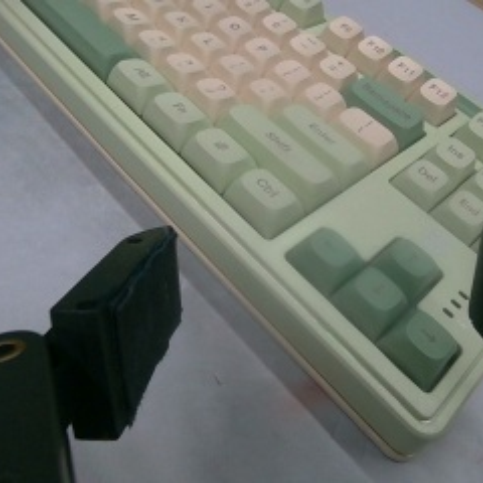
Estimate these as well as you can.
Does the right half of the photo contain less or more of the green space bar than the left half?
less
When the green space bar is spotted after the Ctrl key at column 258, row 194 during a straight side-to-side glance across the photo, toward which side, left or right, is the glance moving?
left
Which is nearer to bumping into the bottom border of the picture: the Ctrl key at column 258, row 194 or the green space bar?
the Ctrl key
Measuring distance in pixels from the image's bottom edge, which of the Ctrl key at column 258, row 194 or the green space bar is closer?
the Ctrl key
